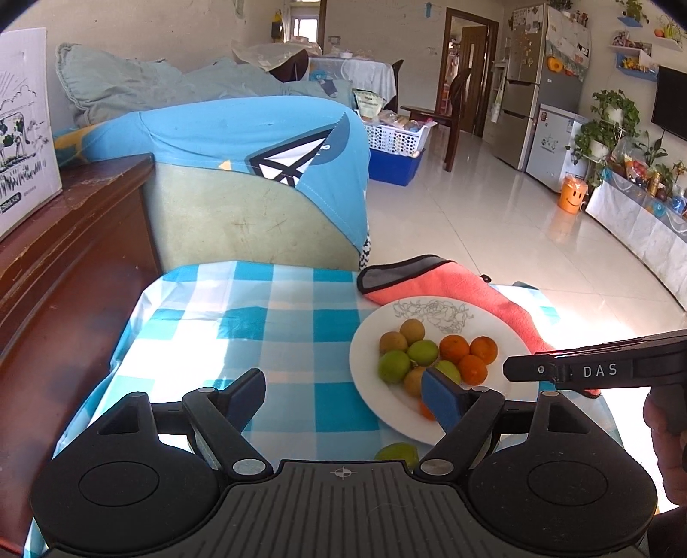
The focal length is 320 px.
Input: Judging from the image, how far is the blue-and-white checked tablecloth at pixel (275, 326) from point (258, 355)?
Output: approx. 4.7 centimetres
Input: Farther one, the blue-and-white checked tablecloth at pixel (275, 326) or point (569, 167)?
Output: point (569, 167)
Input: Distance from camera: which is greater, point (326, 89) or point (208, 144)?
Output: point (326, 89)
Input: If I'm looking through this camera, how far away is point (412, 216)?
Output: approx. 143.8 centimetres
